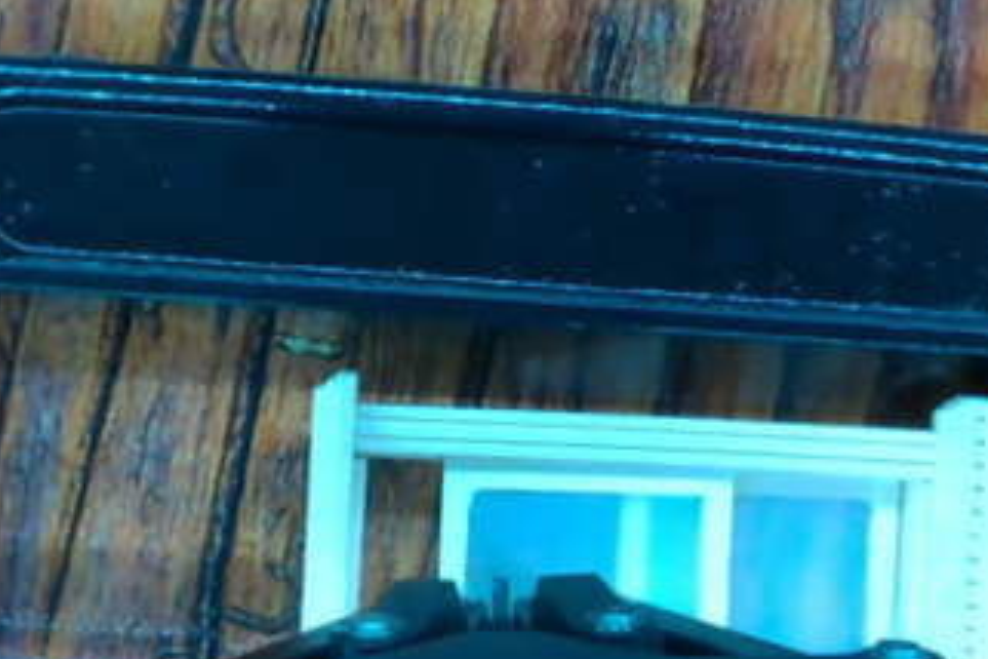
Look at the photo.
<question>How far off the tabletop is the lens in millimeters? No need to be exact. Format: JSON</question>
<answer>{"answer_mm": 289}</answer>
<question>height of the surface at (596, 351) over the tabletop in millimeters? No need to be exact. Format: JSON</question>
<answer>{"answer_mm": 0}</answer>
